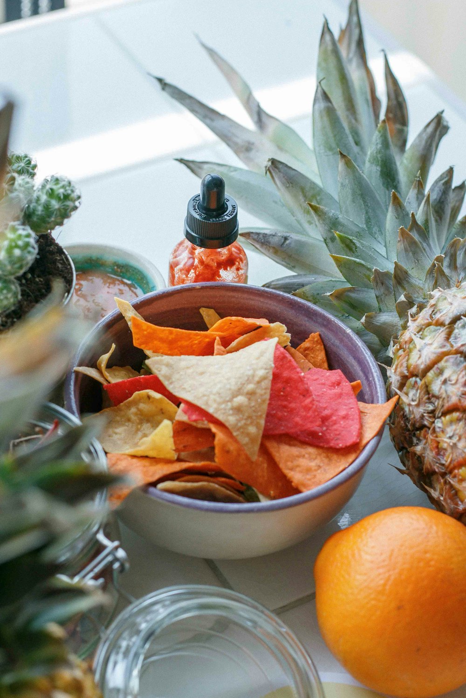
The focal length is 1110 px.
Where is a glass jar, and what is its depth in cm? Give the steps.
Position in the image: (89, 541)
Edges: (60, 407), (96, 646)
Size in the image = √((96 - 60)² + (646 - 407)²) = 242 px
Real size ≈ 10.3 cm
Depth = focal length · real size / size in the image = 1110 · 10.3 / 242 = 47.2 cm
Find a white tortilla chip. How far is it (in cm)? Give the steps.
Position in the image: (224, 386)
Edges: (149, 359), (266, 405)
Size in the image = √((266 - 149)² + (405 - 359)²) = 126 px
Real size ≈ 6.0 cm
Depth = focal length · real size / size in the image = 1110 · 6.0 / 126 = 52.9 cm
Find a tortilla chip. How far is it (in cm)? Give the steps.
Position in the image: (321, 459)
Edges: (282, 470), (397, 399)
Size in the image = √((397 - 282)² + (470 - 399)²) = 135 px
Real size ≈ 6.5 cm
Depth = focal length · real size / size in the image = 1110 · 6.5 / 135 = 53.4 cm
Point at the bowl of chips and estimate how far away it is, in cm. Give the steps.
Position in the image: (230, 414)
Edges: (71, 372), (372, 453)
Size in the image = √((372 - 71)² + (453 - 372)²) = 312 px
Real size ≈ 15.2 cm
Depth = focal length · real size / size in the image = 1110 · 15.2 / 312 = 54.1 cm
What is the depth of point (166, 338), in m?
0.57
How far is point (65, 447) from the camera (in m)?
0.42
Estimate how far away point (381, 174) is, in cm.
68.3
